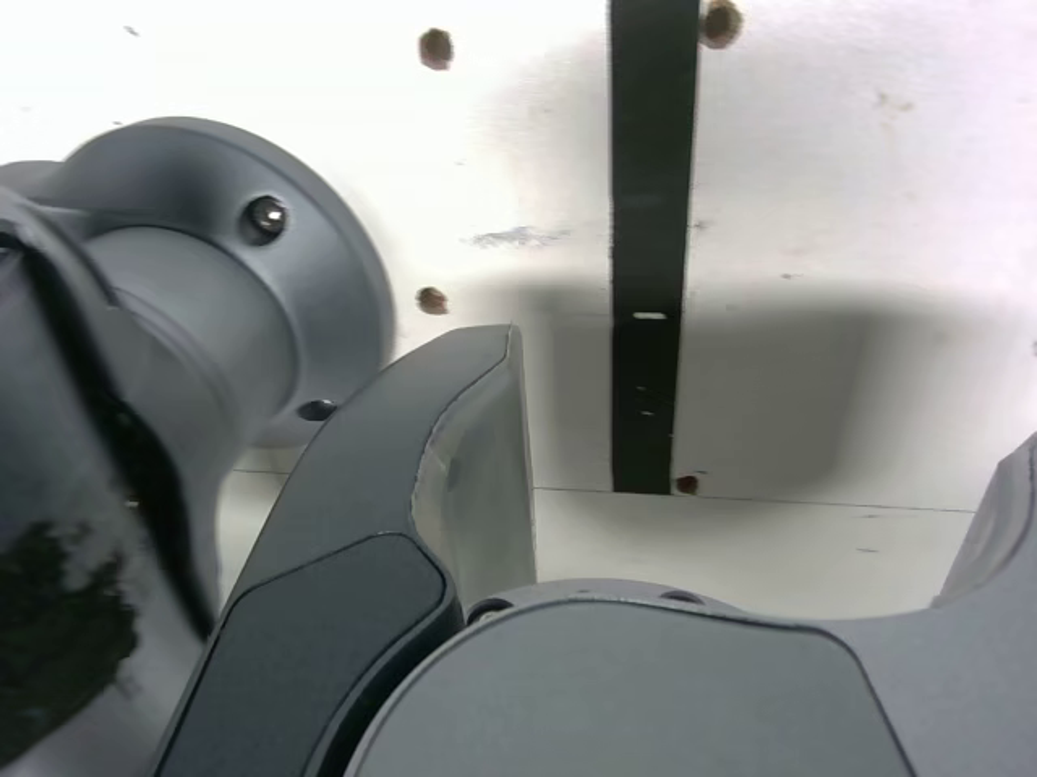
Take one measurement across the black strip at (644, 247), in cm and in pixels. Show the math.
Actual size ≈ 1.9 cm
Opposite edges: (611, 247), (686, 247)
Apparent size = 686 - 611 = 75 px
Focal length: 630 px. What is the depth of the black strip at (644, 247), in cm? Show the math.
Distance from the camera = focal length × actual size / apparent size = 630 × 1.9 / 75 = 16.0 cm
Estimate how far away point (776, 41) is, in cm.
13.6
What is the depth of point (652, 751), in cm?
4.9
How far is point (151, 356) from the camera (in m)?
0.132
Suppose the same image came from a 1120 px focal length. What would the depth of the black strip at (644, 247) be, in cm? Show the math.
Distance from the camera = focal length × actual size / apparent size = 1120 × 1.9 / 75 = 28.4 cm
